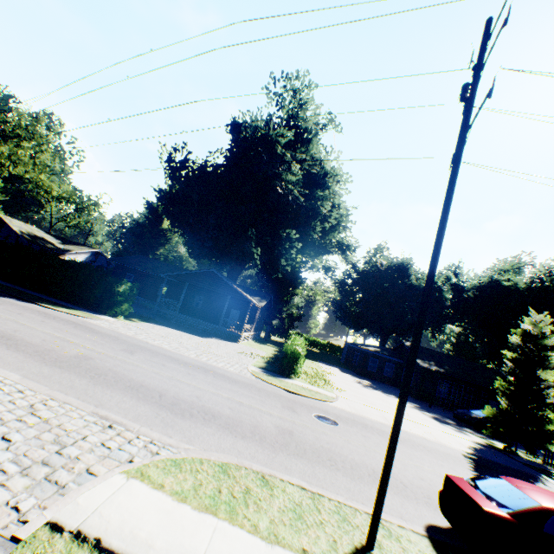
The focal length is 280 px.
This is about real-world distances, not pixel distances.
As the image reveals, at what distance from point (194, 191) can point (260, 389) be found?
80.3 ft

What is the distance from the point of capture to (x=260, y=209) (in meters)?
34.2

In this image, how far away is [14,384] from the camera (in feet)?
22.9

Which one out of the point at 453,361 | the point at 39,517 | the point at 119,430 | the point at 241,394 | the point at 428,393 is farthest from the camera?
the point at 453,361

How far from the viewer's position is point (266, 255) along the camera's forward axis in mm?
37531

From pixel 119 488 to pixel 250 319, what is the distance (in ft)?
97.2

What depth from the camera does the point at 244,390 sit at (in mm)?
12727

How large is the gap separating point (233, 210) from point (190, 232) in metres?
8.58

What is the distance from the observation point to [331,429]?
11094 millimetres

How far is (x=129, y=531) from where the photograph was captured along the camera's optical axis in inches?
154

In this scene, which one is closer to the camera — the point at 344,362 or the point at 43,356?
the point at 43,356

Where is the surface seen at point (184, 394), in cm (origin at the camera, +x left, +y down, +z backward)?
(332, 423, -998)

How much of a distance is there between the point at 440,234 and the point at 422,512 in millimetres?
7027

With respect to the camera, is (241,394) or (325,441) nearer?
(325,441)

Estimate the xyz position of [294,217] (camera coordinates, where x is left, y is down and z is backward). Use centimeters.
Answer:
(-265, -886, -4141)

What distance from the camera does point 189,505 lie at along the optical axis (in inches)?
187

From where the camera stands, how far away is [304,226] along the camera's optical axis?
40.3 meters

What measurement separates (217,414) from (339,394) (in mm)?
12123

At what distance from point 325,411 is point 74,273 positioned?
68.4 ft

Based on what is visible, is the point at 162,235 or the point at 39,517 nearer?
the point at 39,517

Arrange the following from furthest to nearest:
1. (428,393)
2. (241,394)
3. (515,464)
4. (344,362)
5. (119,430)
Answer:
(344,362)
(428,393)
(515,464)
(241,394)
(119,430)

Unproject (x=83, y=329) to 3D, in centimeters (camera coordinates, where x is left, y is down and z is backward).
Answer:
(1028, 278, -1472)

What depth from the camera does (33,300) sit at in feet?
57.8
